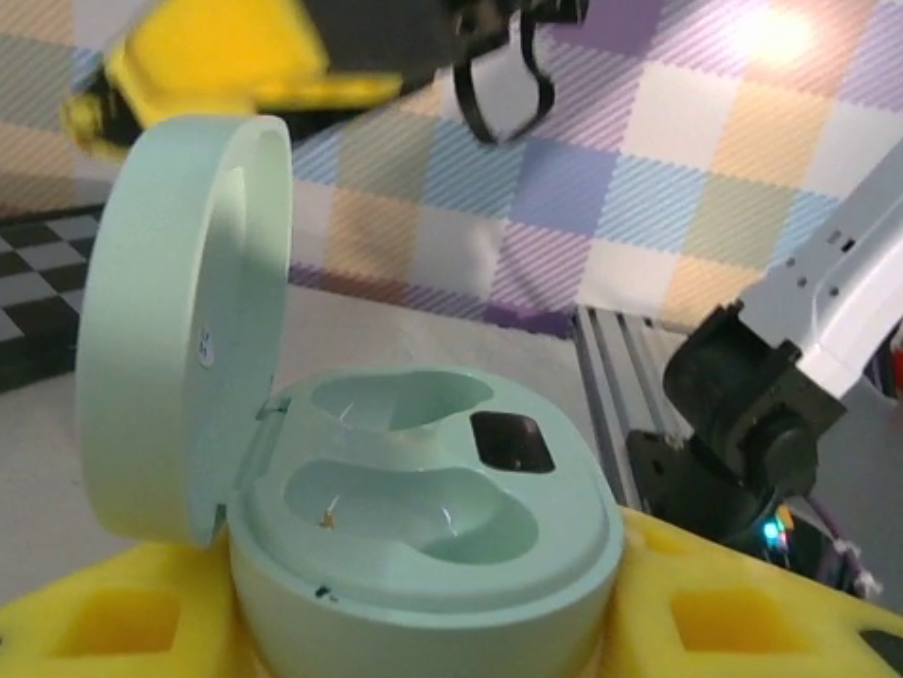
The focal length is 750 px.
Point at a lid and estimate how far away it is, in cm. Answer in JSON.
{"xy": [192, 249], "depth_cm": 5.8}
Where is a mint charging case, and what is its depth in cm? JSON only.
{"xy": [423, 523], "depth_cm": 7.4}
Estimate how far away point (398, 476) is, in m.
0.076
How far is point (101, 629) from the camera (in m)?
0.067
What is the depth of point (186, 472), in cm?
6.3
